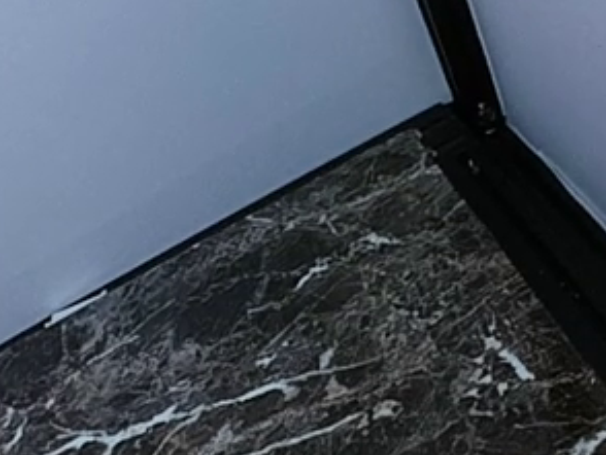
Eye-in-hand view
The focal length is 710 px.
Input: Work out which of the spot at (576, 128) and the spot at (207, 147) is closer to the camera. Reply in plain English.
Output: The spot at (576, 128) is closer to the camera.
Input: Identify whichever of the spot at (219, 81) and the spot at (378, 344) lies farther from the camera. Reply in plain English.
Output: Probably the spot at (219, 81).
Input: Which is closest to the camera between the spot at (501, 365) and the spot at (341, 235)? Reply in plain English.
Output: The spot at (501, 365) is closer to the camera.
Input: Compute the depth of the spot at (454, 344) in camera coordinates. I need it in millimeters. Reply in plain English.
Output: Depth: 384 mm.
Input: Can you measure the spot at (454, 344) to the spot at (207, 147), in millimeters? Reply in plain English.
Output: About 252 mm, straight-line.
